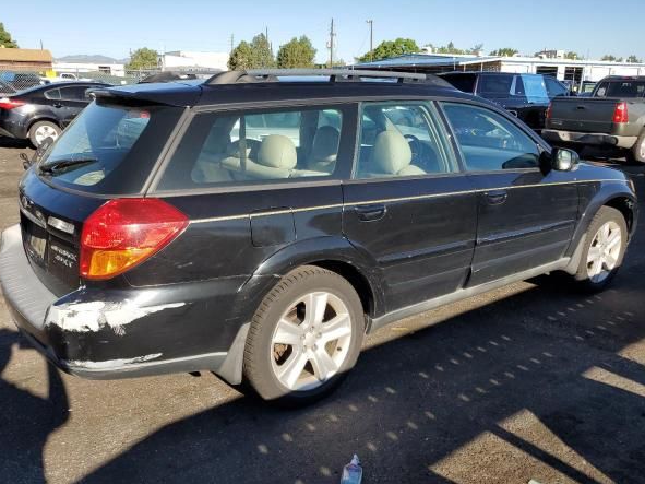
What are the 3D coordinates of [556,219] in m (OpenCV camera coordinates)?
(1.74, -0.17, 4.45)

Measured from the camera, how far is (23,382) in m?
3.40

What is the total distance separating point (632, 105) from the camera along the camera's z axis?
12128 mm

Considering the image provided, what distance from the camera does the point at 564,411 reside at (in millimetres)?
3273

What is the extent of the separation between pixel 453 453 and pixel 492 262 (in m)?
1.57

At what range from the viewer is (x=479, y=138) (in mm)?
4421

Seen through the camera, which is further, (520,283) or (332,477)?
(520,283)

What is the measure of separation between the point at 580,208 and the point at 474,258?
4.21 ft

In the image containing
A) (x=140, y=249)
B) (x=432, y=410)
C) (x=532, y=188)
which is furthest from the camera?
(x=532, y=188)

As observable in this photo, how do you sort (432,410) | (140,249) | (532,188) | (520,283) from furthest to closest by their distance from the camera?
(520,283) → (532,188) → (432,410) → (140,249)

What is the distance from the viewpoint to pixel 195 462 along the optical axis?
2.76 metres

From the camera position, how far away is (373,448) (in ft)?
9.53

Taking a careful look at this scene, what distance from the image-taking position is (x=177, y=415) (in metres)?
3.13

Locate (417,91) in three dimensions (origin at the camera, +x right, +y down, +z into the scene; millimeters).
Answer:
(603, -958, 3776)

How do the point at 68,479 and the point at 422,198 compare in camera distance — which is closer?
the point at 68,479

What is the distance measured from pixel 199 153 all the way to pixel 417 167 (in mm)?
1458

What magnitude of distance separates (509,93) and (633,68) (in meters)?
25.8

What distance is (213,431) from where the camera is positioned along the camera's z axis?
9.88 feet

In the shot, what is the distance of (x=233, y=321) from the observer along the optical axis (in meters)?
2.85

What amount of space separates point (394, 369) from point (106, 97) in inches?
92.1

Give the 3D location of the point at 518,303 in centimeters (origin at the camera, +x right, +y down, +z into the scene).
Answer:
(161, 50, 487)

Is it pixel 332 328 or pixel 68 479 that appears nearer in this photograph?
pixel 68 479

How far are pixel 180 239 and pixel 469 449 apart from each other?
1720 millimetres
